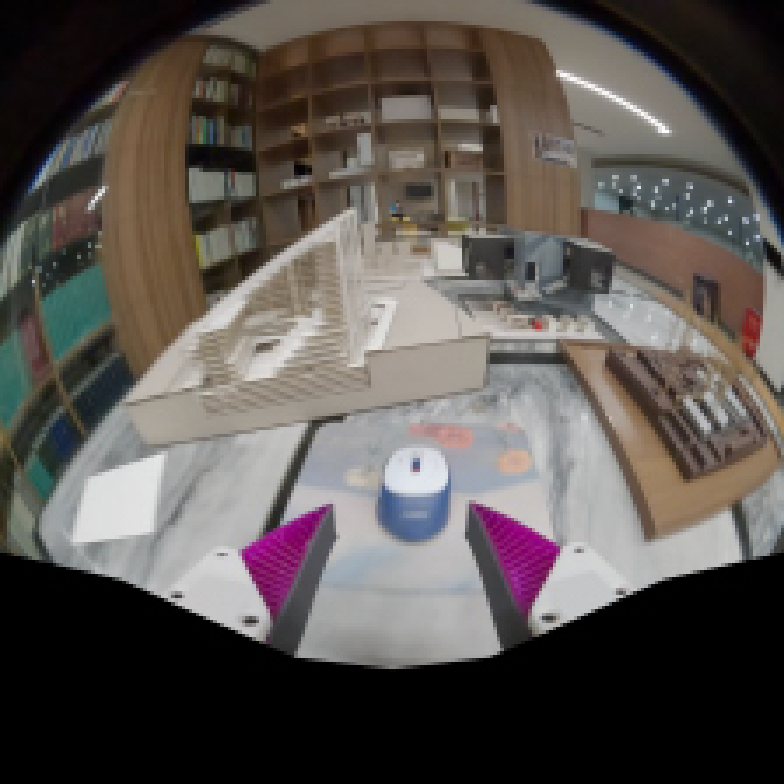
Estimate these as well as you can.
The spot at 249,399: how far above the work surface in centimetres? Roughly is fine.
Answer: approx. 5 centimetres
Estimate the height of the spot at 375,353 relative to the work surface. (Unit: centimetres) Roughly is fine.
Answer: approx. 8 centimetres
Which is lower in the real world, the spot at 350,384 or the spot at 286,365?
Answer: the spot at 350,384
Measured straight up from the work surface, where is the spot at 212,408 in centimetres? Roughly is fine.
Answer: approx. 5 centimetres
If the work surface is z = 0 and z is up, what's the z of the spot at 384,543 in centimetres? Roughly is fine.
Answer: approx. 0 centimetres
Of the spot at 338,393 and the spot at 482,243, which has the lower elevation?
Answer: the spot at 338,393
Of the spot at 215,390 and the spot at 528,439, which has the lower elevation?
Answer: the spot at 528,439
